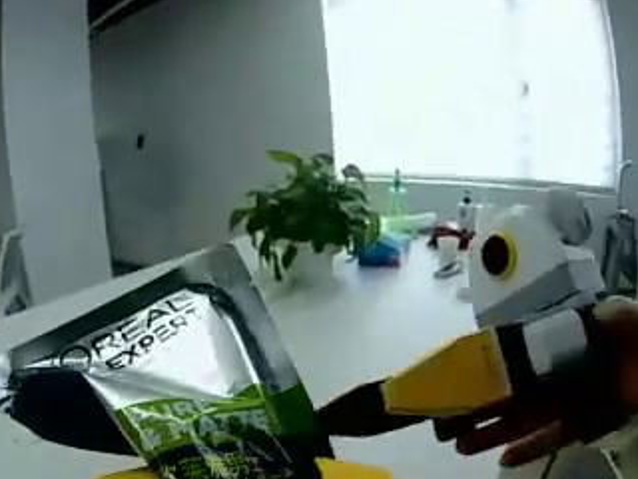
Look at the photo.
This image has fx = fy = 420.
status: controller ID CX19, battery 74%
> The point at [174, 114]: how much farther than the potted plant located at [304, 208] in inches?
85.4 inches.
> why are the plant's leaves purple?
They aren't, they're green.
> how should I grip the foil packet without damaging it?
Pinch it gently by a flat sealed edge and avoid squeezing the middle, since it may burst.
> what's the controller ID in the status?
The controller ID is CX19.
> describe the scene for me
A shiny packet is up close in front of the camera, next to black and yellow gripper fingers. Behind it is a white table with a leafy plant, some colourful clutter and a white device with a dark round part ringed in yellow. A bright window lights the room from the back.
